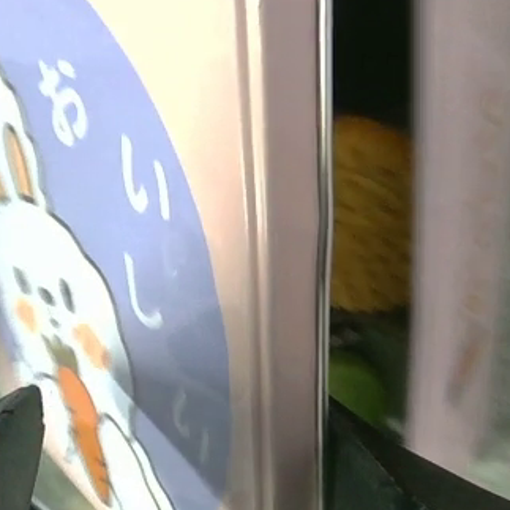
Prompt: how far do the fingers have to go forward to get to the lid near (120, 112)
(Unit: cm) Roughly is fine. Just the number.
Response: 2

